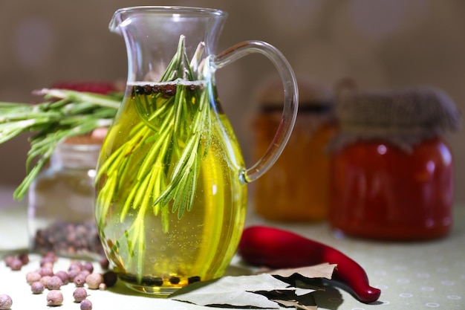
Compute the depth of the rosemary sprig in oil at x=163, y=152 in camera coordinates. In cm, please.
around 41.7cm

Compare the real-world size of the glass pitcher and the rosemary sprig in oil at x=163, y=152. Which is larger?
the glass pitcher

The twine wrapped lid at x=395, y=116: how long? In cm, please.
around 7.4cm

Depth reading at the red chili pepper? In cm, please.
around 47.6cm

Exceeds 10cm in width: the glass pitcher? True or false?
false

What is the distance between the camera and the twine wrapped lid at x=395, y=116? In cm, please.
around 56.1cm

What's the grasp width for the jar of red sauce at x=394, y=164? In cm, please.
around 7.4cm

